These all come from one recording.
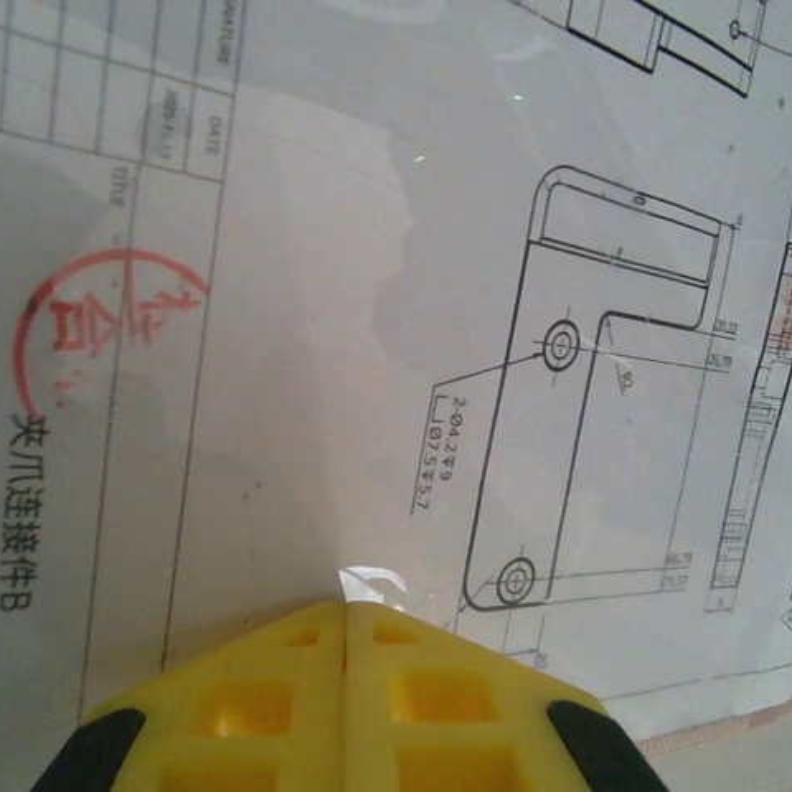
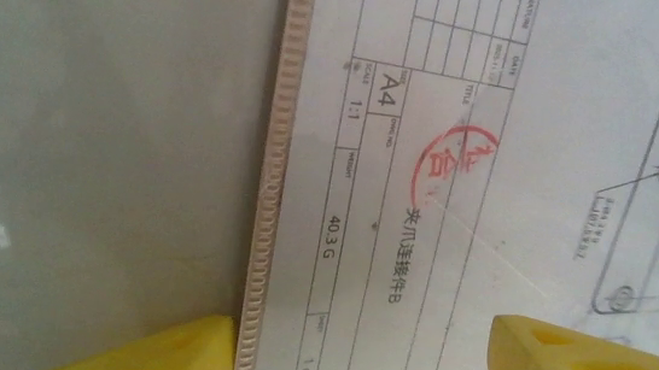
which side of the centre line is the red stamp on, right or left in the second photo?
Right.
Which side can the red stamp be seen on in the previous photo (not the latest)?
Left.
